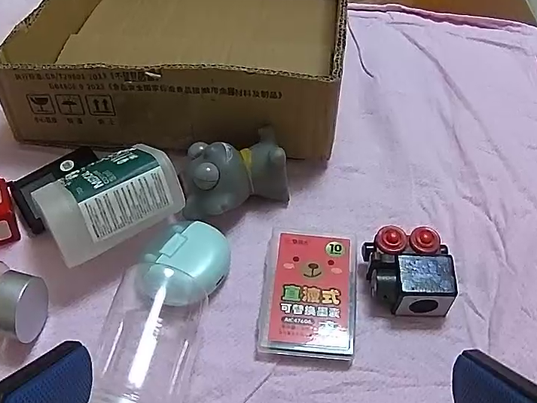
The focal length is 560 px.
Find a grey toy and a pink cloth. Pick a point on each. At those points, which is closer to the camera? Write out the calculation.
Grey toy: at (224, 175), depth ≈ 35.0 cm
Pink cloth: at (471, 134), depth ≈ 43.0 cm
Depths: 35.0 < 43.0
Closer: grey toy
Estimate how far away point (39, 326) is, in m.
0.311
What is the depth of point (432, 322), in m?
0.330
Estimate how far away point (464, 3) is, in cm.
58.2
